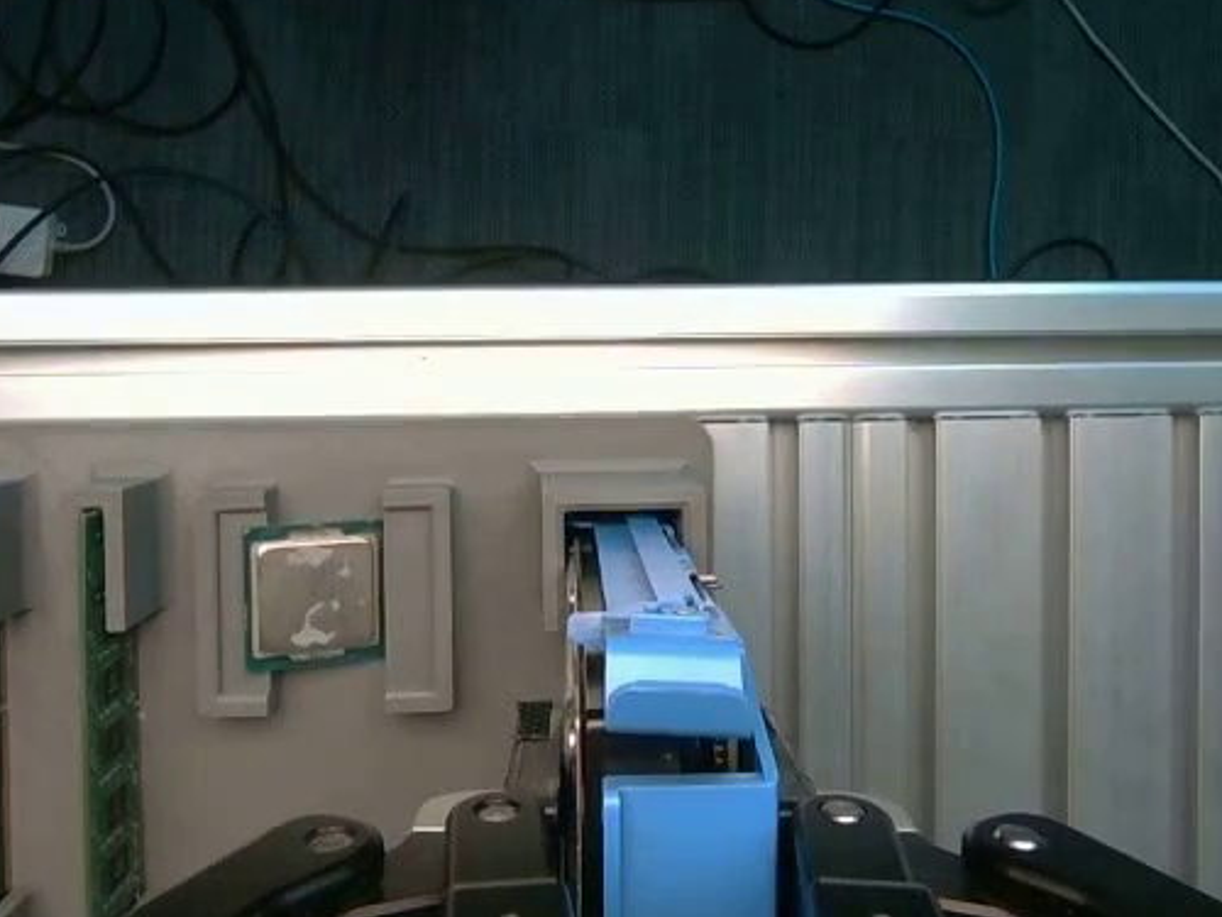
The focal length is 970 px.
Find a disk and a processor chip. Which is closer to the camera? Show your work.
Disk: pixel (673, 715), depth ~ 11.5 cm
Processor chip: pixel (314, 590), depth ~ 25.1 cm
Compare the depths: 11.5 < 25.1
Answer: disk
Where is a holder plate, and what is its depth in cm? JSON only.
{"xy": [477, 468], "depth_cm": 26.0}
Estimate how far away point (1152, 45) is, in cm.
113.6
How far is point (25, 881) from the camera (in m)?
0.255
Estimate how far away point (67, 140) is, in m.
1.084
